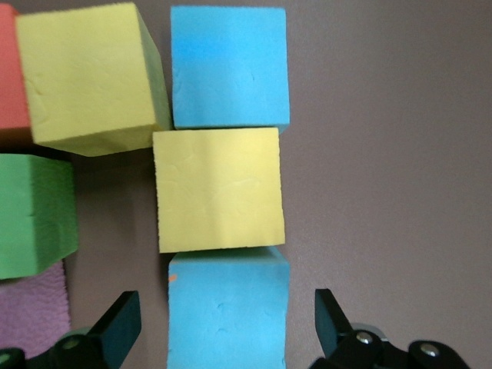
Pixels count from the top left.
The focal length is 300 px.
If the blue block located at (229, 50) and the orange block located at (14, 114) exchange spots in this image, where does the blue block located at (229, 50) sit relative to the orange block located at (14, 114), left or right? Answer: left
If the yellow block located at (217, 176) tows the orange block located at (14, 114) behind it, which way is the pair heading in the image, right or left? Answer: right
